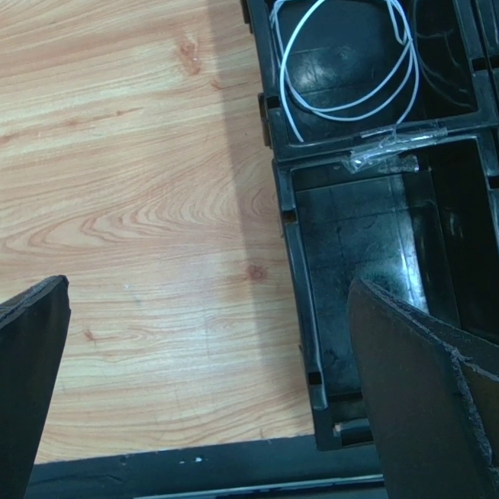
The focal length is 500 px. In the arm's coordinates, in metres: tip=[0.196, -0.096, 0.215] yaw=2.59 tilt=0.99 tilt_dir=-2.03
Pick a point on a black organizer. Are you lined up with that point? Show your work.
Black organizer: at (408, 207)
Going straight down, the gripper lands at: (248, 288)
Gap right in the picture ≈ 0.111 m
Gap up in the picture ≈ 0.056 m
Picture right, in the arm's axes = (cos(yaw), sin(yaw)) = (cos(2.59), sin(2.59)) = (-0.852, 0.524)
Picture up, in the arm's axes = (-sin(yaw), cos(yaw)) = (-0.524, -0.852)
Move = gap right × picture right + gap up × picture up = 0.111 × (-0.852, 0.524) + 0.056 × (-0.524, -0.852) = (-0.124, 0.010) m
New position = tip + move = (0.196, -0.096) + (-0.124, 0.010) = (0.072, -0.086) m
Distance to move = √((-0.124)² + 0.010²) = 0.124 m
Lined up (within 0.02 m)? 0.124 ≥ 0.02, so no
